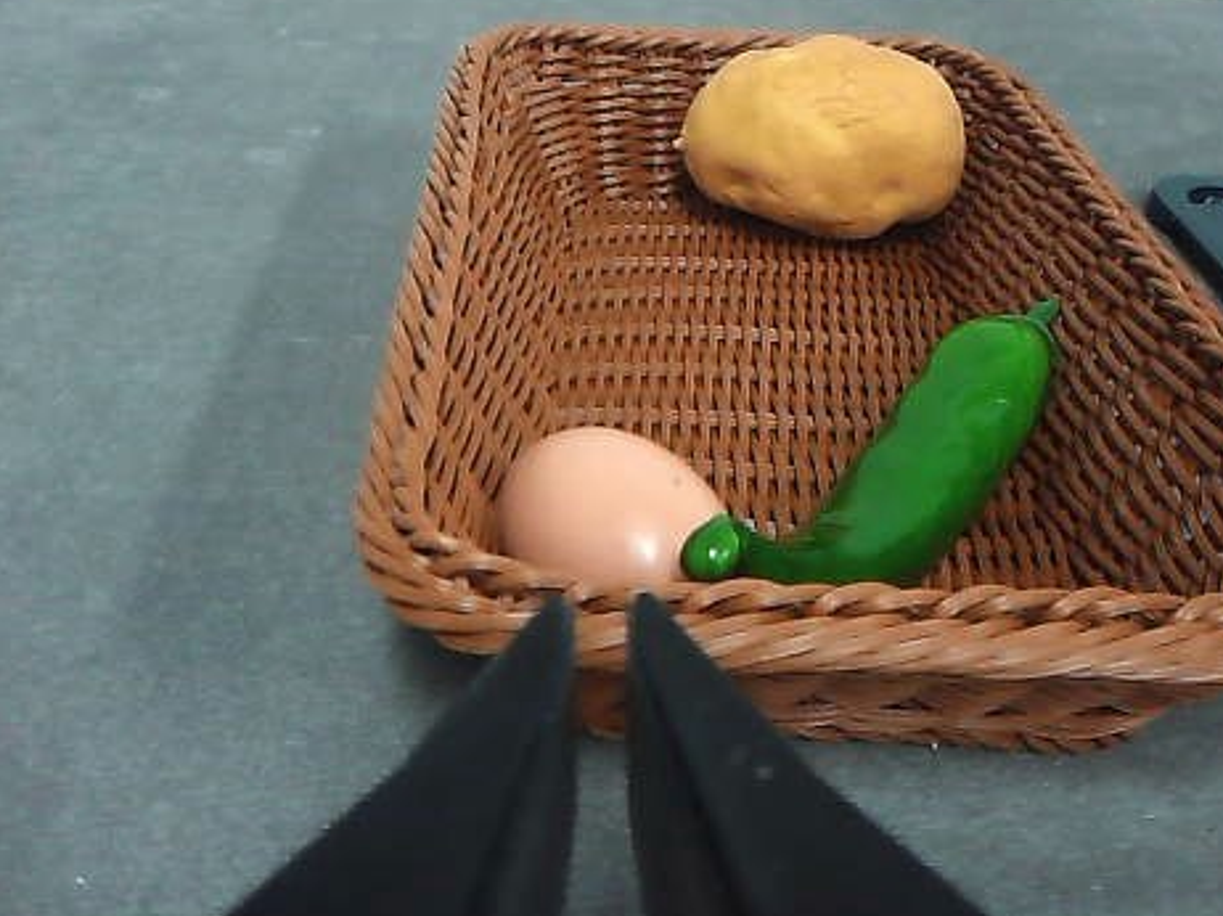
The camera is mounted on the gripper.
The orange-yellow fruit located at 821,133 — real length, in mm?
92 mm.

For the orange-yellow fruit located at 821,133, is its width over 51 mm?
Yes.

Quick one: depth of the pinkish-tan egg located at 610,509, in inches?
9.5 in.

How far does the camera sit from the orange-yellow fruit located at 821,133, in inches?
14.7 in.

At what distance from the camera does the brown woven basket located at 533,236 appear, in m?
0.384 m.

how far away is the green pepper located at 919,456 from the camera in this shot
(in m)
0.279 m.

